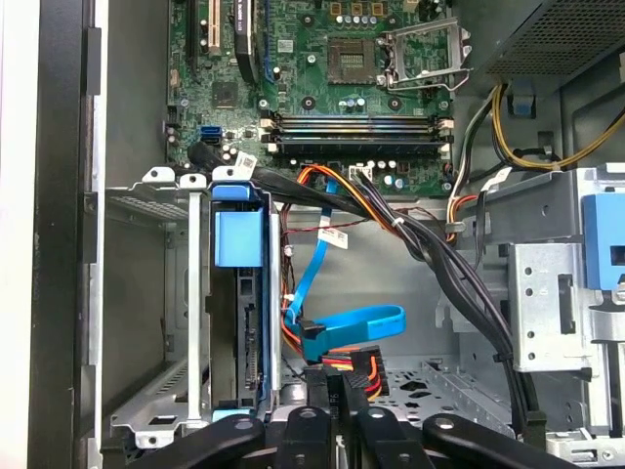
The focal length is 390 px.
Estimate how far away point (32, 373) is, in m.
0.16
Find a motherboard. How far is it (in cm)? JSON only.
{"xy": [280, 82], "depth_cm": 33.2}
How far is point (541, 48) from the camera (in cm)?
27.3
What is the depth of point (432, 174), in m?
0.34
